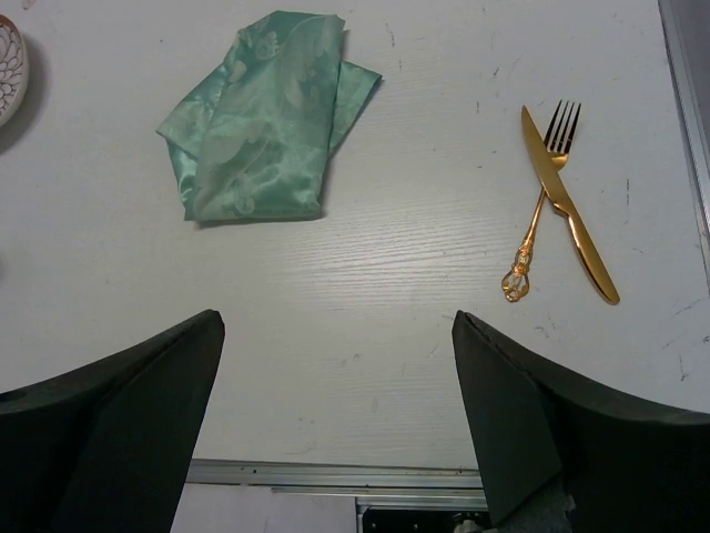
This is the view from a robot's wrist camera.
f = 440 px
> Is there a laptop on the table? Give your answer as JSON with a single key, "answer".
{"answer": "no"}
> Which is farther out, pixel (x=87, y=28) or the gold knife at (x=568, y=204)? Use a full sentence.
Comparing how far pixel (x=87, y=28) and the gold knife at (x=568, y=204) are from the camera, the farther is pixel (x=87, y=28).
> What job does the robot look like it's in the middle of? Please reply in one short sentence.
It seems to be arranging things on a table, perhaps setting a place for a meal.
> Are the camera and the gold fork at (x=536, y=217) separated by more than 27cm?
yes
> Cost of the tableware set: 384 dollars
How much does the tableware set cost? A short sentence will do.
The tableware set costs 384 dollars.
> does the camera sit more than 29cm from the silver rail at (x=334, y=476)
yes
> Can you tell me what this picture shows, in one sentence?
Two dark gripper fingers reach over a scuffed white tabletop with a folded green patterned cloth, a crossed gold knife and fork, and part of a patterned round item at the left edge.
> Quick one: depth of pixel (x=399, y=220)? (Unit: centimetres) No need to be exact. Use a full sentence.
The depth of pixel (x=399, y=220) is 46cm.
